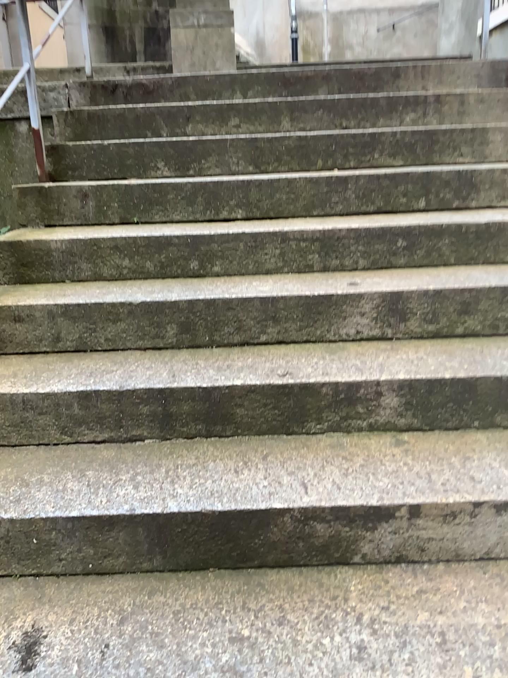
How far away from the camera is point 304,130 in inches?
106

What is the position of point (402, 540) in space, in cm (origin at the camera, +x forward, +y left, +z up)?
(129, -34, -48)

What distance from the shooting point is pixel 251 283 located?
191 cm

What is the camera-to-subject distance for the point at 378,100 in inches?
110

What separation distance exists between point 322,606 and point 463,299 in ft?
3.47

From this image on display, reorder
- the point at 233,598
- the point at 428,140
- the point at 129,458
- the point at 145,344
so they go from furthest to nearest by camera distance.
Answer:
the point at 428,140, the point at 145,344, the point at 129,458, the point at 233,598

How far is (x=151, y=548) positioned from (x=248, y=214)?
1.43m

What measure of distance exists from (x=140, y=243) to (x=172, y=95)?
1202mm

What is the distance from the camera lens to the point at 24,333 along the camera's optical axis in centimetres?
180

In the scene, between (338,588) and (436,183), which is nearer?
(338,588)

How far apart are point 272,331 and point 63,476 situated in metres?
0.74

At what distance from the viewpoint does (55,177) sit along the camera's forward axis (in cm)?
249

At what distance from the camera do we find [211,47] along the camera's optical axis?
14.4ft

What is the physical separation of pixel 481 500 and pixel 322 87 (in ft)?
7.56

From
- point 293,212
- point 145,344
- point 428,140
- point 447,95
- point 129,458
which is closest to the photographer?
point 129,458

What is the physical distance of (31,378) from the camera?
1625 mm

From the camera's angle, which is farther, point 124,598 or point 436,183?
point 436,183

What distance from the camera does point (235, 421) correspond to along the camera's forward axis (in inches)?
60.7

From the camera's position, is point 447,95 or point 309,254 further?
point 447,95

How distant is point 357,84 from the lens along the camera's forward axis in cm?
290

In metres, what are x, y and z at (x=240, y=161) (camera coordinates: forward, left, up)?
(2.57, 0.06, 0.77)

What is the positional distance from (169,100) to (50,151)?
679mm

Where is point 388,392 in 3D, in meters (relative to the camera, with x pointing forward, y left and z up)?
(1.55, -0.37, -0.17)
